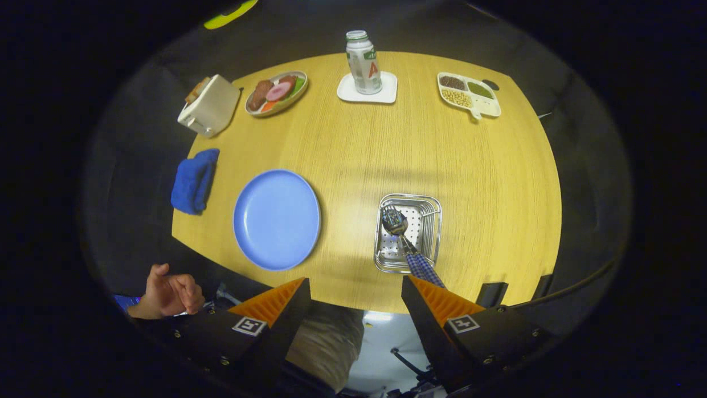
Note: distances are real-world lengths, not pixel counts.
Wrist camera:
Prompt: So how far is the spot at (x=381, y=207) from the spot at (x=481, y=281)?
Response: 24.2 cm

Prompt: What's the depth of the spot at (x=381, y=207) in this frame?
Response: 30.6 cm

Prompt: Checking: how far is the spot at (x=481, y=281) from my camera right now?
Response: 24.0 cm

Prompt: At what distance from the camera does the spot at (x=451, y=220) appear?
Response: 28.4 cm

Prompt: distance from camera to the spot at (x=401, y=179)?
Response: 31.9 cm

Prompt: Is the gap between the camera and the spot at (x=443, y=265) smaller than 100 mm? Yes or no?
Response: no

